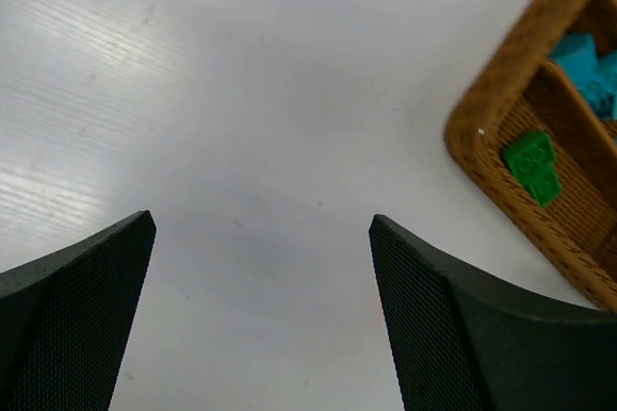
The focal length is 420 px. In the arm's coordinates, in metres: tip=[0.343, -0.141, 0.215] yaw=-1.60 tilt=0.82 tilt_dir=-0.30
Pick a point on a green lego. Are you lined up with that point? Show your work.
Green lego: pixel (533, 165)
Where the gripper would land, going straight down: (202, 167)
Error right in the picture ≈ 0.305 m
Error up in the picture ≈ 0.001 m
Picture right, in the arm's axes = (cos(yaw), sin(yaw)) = (cos(-1.60), sin(-1.60)) = (-0.029, -1.000)
Picture up, in the arm's axes = (-sin(yaw), cos(yaw)) = (1.000, -0.029)
Move = error right * picture right + error up * picture up = 0.305 * (-0.029, -1.000) + 0.001 * (1.000, -0.029) = (-0.008, -0.305) m
Target = tip + move = (0.343, -0.141) + (-0.008, -0.305) = (0.335, -0.446) m
Length of the move = sqrt((-0.008)^2 + (-0.305)^2) = 0.305 m
Lined up (within 0.02 m)? 0.305 >= 0.02, so no
